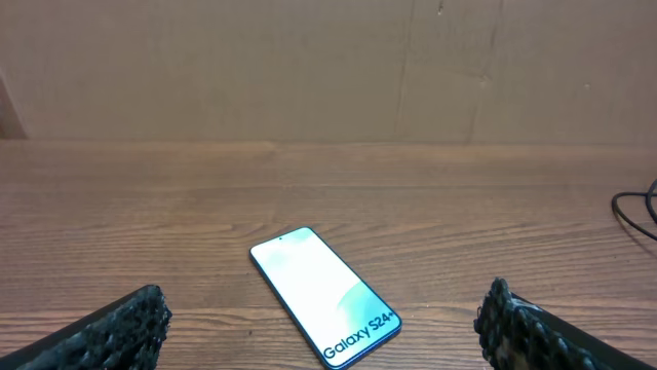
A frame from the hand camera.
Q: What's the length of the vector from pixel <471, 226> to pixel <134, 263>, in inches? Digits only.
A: 14.8
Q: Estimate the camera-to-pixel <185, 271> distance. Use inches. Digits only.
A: 12.9
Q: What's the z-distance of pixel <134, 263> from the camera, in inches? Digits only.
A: 13.2
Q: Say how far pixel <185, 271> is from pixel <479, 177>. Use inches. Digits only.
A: 16.9
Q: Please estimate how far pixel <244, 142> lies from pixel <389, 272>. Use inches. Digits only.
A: 14.9
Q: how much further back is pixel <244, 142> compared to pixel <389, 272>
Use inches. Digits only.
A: 10.5
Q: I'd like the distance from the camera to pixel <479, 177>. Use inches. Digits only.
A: 20.2
